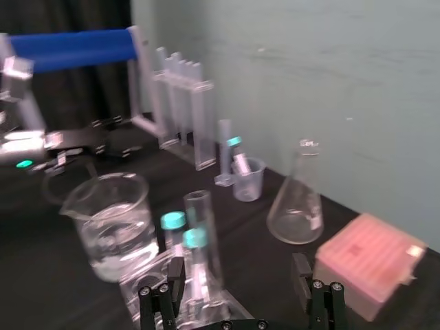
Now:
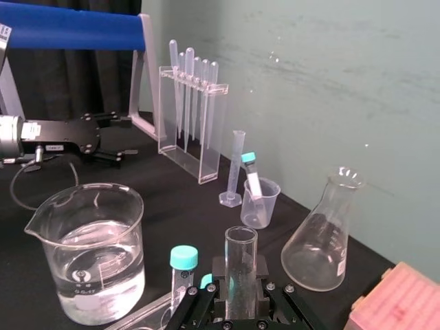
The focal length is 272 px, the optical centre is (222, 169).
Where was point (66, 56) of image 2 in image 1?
[71, 71]
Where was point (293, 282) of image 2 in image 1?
[279, 240]
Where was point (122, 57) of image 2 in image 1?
[121, 65]
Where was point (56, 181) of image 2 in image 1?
[77, 181]
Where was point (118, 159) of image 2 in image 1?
[124, 155]
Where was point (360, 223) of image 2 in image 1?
[353, 190]
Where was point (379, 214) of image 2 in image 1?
[368, 181]
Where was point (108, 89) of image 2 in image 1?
[112, 95]
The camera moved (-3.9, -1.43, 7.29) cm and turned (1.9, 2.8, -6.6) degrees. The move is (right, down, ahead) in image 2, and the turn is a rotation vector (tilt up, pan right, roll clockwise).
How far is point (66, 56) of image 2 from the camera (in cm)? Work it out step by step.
In image 1: (71, 71)
Lens distortion: small
Without the rotation = (71, 71) rotated by (-1.9, -2.8, 6.6) degrees = (67, 61)
Disparity in y = 61 - 56 = 5 px, too small to triangulate
Depth by eye ≈ 91.7 cm
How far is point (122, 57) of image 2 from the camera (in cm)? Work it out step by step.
In image 1: (121, 65)
Lens distortion: small
Without the rotation = (121, 65) rotated by (-1.9, -2.8, 6.6) degrees = (119, 62)
Disparity in y = 62 - 57 = 5 px, too small to triangulate
Depth by eye ≈ 85.6 cm
